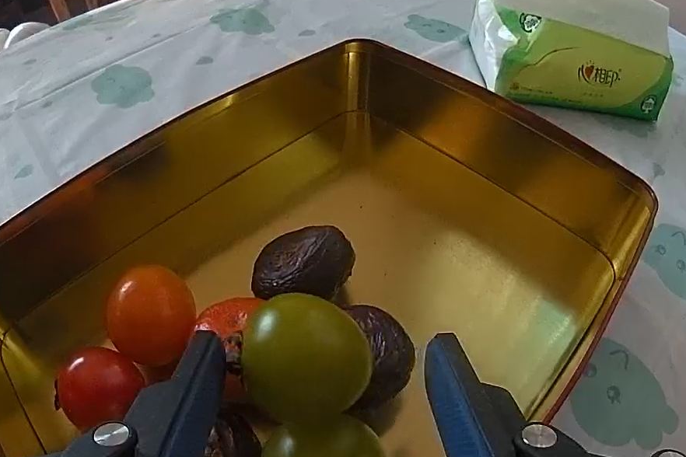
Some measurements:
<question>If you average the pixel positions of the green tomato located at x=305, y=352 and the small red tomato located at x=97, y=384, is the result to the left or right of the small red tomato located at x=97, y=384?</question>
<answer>right</answer>
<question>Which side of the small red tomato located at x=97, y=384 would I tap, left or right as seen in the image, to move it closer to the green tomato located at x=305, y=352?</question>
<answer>left</answer>
